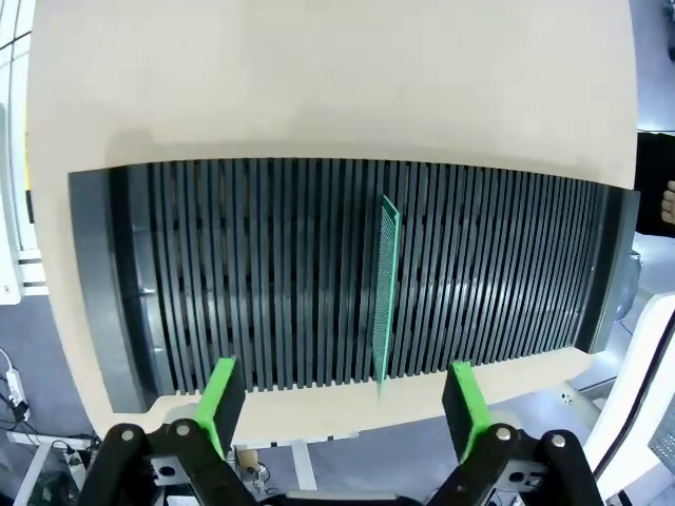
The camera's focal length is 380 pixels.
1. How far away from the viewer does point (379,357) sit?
approx. 281 millimetres
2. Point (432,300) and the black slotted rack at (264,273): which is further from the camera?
point (432,300)
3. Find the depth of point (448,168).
approx. 270 millimetres
